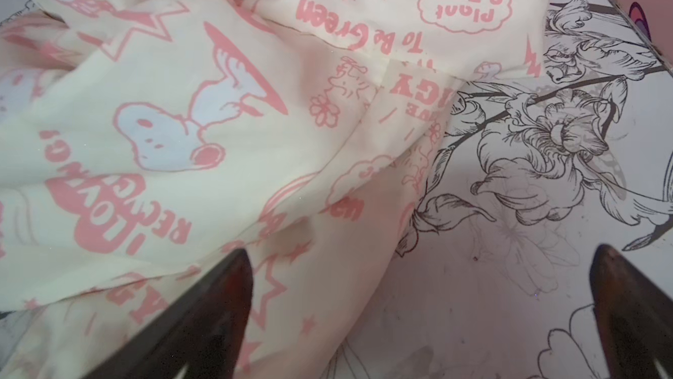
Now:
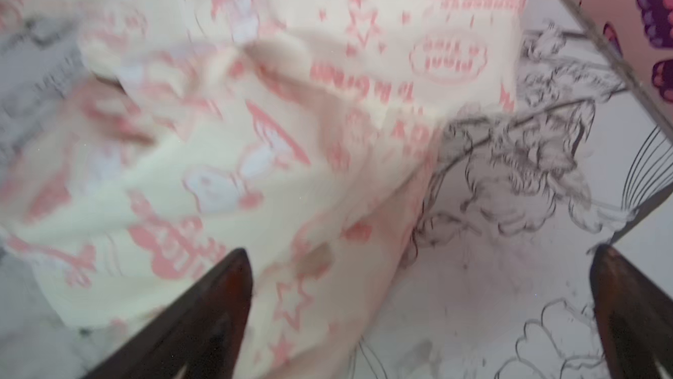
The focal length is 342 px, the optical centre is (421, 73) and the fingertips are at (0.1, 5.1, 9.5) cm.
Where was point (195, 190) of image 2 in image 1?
[131, 135]
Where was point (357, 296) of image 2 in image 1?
[342, 287]
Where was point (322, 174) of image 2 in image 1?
[302, 128]
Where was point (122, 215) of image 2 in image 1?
[33, 163]
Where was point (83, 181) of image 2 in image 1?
out of view
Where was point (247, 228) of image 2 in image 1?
[203, 191]
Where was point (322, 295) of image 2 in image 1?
[297, 284]
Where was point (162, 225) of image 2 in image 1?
[92, 182]
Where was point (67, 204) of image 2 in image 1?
out of view
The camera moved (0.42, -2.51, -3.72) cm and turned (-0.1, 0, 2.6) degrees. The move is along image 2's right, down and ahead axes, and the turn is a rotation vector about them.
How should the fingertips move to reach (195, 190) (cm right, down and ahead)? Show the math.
Same point in image 1: (131, 135)
Lens distortion: small
Without the rotation = (131, 135) rotated by (0.1, 0, -2.6) degrees = (134, 147)
Shift in x = 134 − 195 = -61 px
Pixels from centre = 134 − 421 = -287 px
Depth = (focal length × move right − pixels from centre × move ahead) ÷ shift = (342 × 0.42 − (-287) × (-3.72)) ÷ (-61) = (143.64 − 1067.64) ÷ (-61) = -924 ÷ (-61) = 15.1 cm
Right of the camera ≈ -10.0 cm
Down from the camera ≈ 4.8 cm
From the fingertips = (right, down, depth) − fingertips = (-10.0, 4.8, 15.1) − (0.1, 5.1, 9.5) = (-10.1, -0.3, 5.6) cm
Would closing now pinch that exact spot? no
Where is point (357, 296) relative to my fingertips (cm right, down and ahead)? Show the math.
Same point in image 1: (342, 287)
Lens distortion: small
Without the rotation = (342, 287) rotated by (0.1, 0, -2.6) degrees = (352, 290)
Shift in y = 290 − 296 = -6 px, too small to triangulate
Depth ≈ 18.1 cm
Right of the camera ≈ -3.4 cm
Down from the camera ≈ 11.0 cm
From the fingertips = (right, down, depth) − fingertips = (-3.4, 11.0, 18.1) − (0.1, 5.1, 9.5) = (-3.5, 5.9, 8.6) cm
Would closing now pinch that exact spot? no
